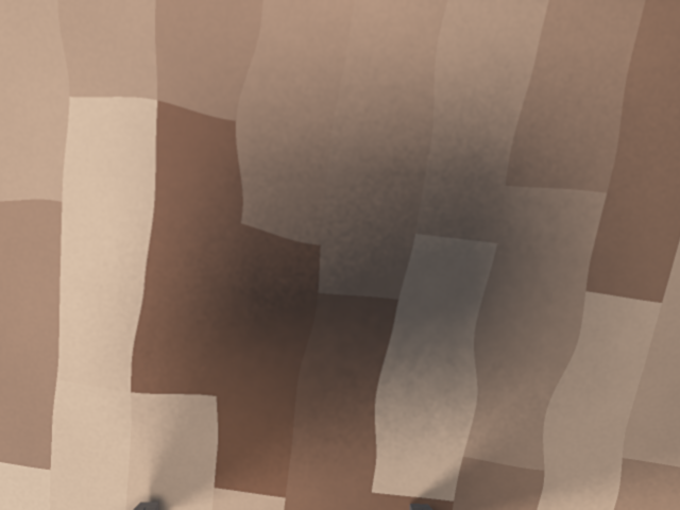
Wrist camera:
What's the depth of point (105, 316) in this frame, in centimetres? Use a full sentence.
The z-distance from the camera to point (105, 316) is 10.0 cm.

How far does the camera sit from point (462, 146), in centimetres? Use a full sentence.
Point (462, 146) appears at a camera distance of 9.6 cm.

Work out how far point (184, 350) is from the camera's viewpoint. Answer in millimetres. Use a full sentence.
From the lens, point (184, 350) is about 102 mm away.

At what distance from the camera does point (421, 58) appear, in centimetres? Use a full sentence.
The depth of point (421, 58) is 9.3 cm.

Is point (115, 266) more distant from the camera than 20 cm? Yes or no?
no

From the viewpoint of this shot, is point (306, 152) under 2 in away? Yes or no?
no

